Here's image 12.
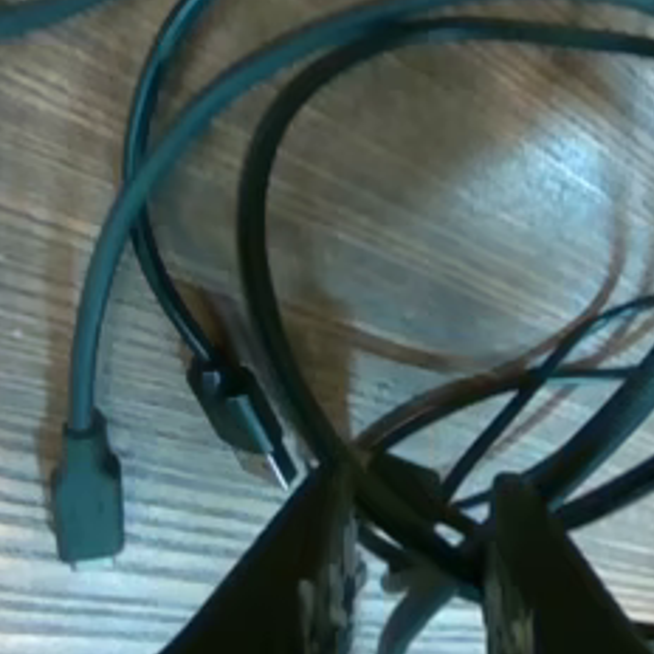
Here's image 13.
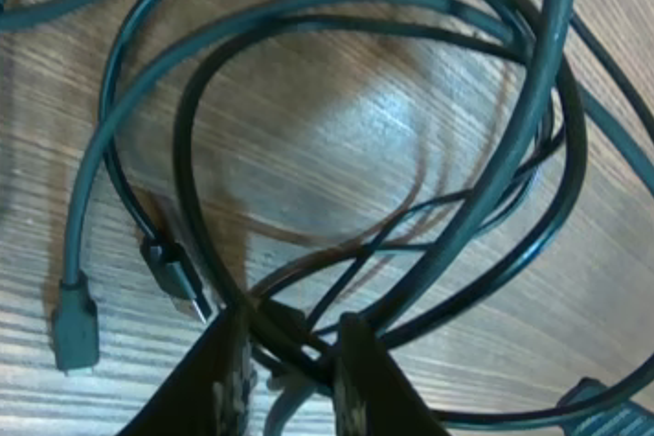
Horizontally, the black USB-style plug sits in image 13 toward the left.
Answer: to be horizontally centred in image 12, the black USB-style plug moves right.
